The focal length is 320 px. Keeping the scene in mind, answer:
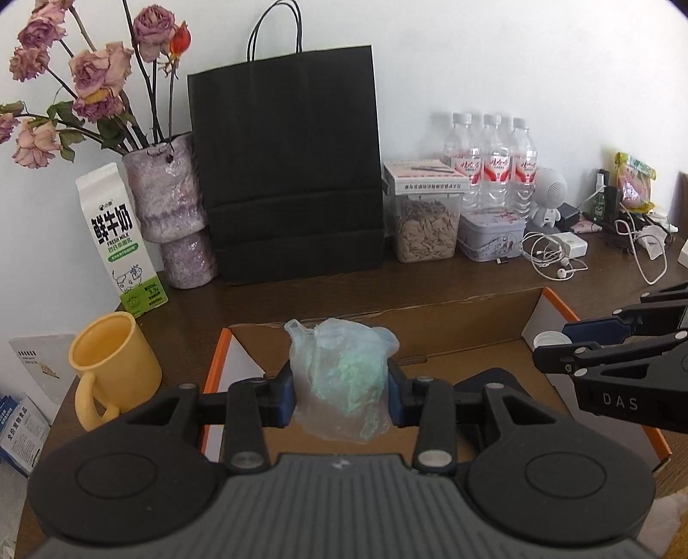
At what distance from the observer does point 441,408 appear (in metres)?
0.08

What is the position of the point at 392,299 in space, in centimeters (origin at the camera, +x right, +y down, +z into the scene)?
(6.7, 1.6, 42.5)

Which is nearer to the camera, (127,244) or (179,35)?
(179,35)

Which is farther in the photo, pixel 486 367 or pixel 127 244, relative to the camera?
pixel 127 244

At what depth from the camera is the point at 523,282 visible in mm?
424

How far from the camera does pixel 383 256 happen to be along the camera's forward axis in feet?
1.59

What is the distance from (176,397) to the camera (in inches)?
3.32

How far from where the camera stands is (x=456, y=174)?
380 millimetres

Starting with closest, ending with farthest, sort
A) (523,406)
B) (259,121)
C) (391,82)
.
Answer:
1. (523,406)
2. (259,121)
3. (391,82)

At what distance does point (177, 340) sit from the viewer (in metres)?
0.38

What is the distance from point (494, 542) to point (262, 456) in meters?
0.05

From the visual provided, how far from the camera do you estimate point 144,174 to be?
0.37 m

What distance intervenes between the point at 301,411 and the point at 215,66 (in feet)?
1.73

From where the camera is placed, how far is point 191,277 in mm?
479

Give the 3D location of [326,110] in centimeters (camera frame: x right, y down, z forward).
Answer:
(-2.0, -22.8, 37.0)

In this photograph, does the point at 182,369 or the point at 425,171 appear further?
the point at 425,171

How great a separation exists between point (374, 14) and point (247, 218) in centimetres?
39.5

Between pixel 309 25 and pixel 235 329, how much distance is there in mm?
466

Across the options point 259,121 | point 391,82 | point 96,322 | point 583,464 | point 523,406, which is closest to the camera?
point 583,464

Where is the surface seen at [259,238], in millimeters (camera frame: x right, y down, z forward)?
(-119, -70, 453)

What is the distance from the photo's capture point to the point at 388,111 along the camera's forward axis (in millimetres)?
474

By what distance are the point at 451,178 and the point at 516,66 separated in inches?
13.39

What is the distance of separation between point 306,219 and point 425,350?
0.804 feet
